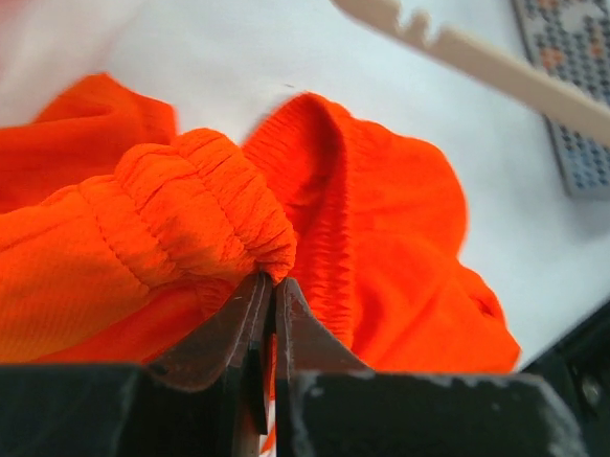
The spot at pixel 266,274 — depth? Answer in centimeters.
Close to 13.8 centimeters.

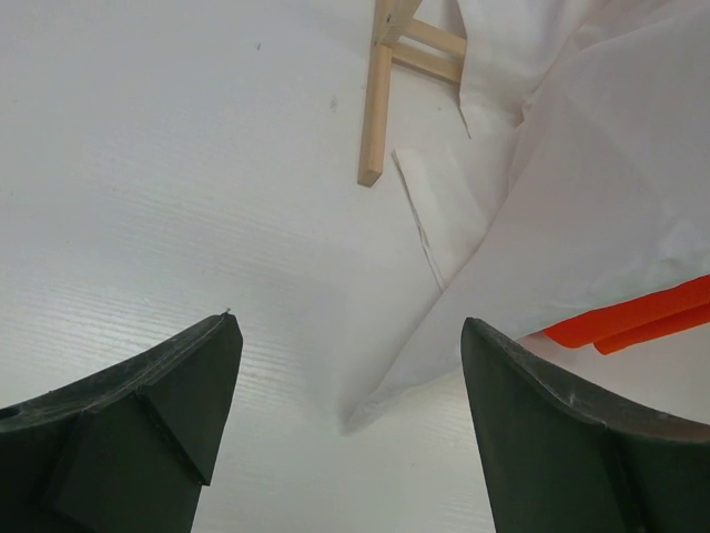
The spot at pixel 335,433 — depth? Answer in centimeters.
Close to 32.2 centimeters.

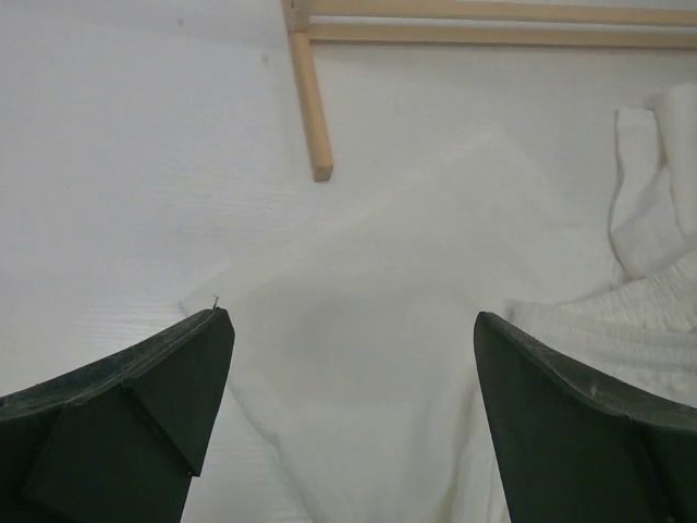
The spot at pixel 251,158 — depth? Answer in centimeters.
Close to 36.9 centimeters.

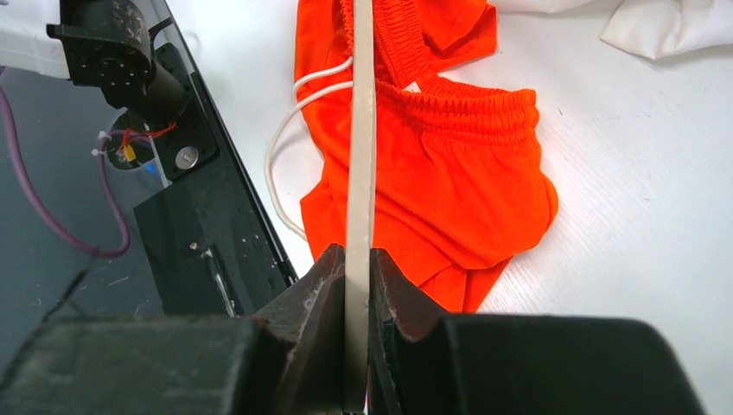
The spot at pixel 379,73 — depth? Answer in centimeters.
Close to 37.8 centimeters.

